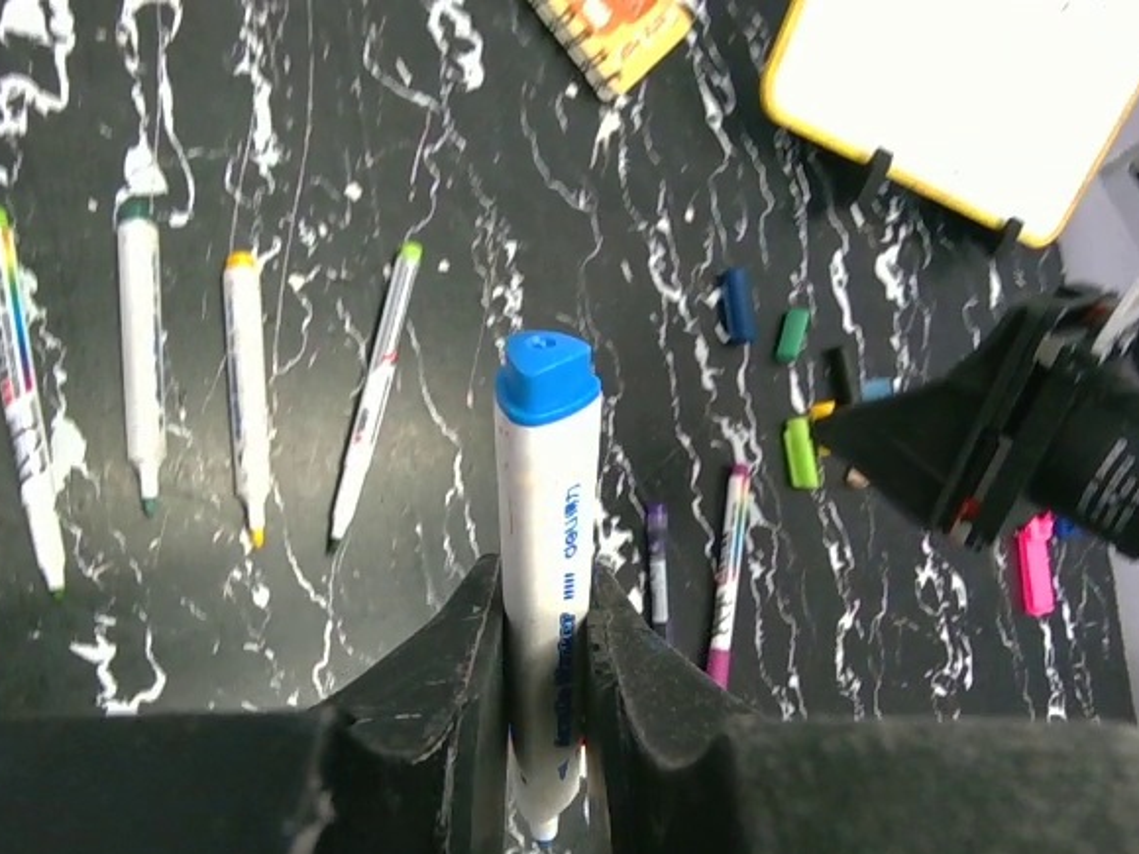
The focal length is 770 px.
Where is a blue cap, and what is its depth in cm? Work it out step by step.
Pixel: (546, 381)
Edges: (497, 378), (597, 378)
Apparent size = 597 - 497 = 100 px
Actual size ≈ 1.2 cm
Distance = focal length * actual size / apparent size = 770 * 1.2 / 100 = 9.2 cm
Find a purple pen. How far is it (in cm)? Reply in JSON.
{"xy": [656, 515], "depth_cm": 38.6}
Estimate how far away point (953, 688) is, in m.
0.51
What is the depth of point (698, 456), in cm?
41.3
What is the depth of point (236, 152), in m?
0.30
